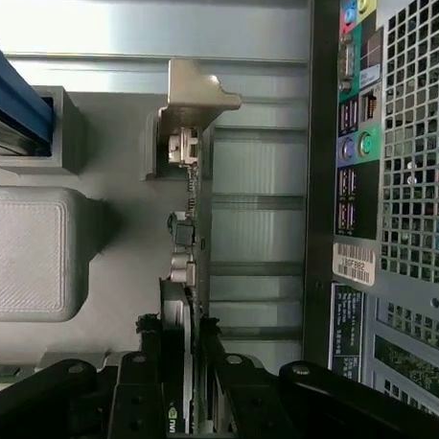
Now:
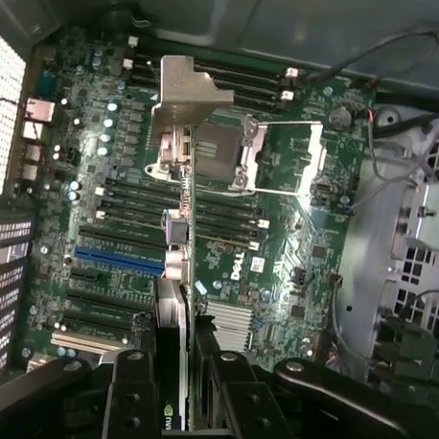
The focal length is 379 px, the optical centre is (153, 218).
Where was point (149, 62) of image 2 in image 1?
out of view
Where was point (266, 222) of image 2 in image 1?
out of view
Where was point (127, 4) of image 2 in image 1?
out of view
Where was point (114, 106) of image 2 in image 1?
out of view
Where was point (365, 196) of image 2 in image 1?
out of view
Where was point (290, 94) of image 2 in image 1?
out of view
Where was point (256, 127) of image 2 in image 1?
out of view
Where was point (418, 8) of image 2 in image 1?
out of view
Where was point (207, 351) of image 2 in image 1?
on the gripper
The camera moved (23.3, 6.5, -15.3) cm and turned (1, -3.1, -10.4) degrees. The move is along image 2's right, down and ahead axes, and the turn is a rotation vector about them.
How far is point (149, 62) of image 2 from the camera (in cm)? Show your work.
In image 1: out of view, so can't triangulate
Depth by eye ≈ 34.3 cm
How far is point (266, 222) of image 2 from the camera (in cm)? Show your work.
In image 1: out of view, so can't triangulate
Depth by eye ≈ 33.1 cm
